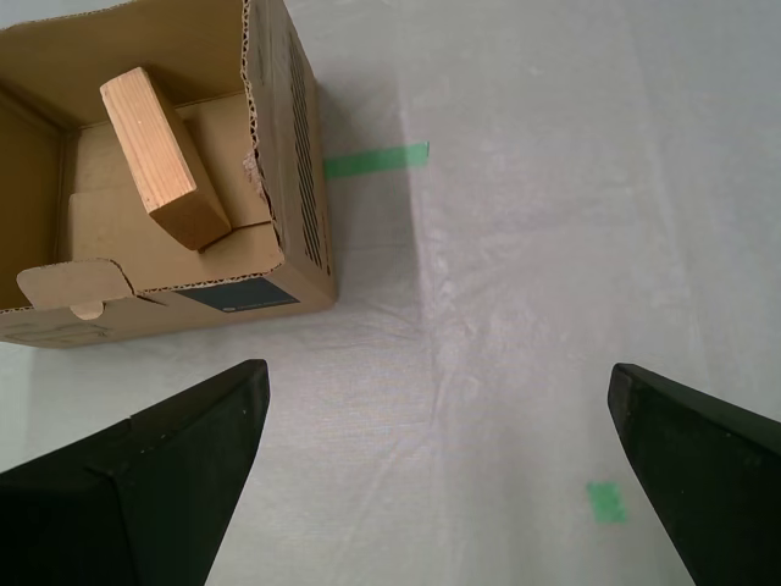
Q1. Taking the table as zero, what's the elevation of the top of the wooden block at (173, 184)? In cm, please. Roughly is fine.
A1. 7 centimetres

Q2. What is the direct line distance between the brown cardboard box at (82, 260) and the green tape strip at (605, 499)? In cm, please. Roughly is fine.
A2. 34 centimetres

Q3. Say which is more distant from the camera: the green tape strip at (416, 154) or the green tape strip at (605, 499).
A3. The green tape strip at (416, 154)

